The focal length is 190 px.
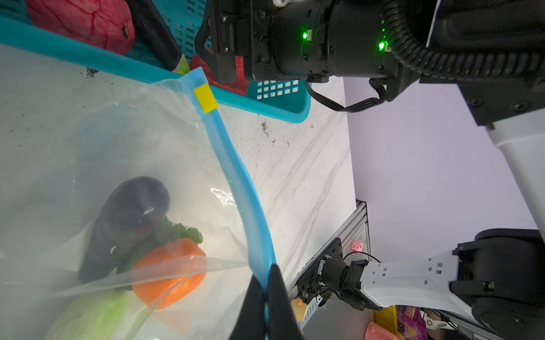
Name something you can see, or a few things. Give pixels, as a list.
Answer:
- yellow slider [205, 97]
- dark eggplant [129, 217]
- light-blue zipper [233, 165]

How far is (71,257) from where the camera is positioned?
191 millimetres

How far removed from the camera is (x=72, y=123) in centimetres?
19.4

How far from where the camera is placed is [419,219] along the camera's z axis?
61.8cm

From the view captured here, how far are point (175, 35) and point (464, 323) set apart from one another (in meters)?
0.498

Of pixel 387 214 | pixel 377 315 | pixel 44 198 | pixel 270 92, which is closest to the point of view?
pixel 44 198

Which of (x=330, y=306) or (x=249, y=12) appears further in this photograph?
(x=330, y=306)

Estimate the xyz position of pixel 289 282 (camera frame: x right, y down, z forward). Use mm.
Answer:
(48, 241, 431)

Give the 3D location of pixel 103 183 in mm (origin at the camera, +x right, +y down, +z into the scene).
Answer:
(-178, 16, 208)

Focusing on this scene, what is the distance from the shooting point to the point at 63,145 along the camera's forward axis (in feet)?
0.624

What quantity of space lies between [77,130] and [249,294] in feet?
0.784

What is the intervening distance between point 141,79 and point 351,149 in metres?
0.666

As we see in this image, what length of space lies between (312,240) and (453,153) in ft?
1.417

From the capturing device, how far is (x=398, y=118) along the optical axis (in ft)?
1.830

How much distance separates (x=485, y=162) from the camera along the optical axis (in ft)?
1.546

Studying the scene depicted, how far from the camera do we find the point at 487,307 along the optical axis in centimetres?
19.9

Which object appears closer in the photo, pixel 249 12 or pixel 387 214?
pixel 249 12

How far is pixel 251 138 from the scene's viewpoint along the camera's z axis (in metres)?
0.348
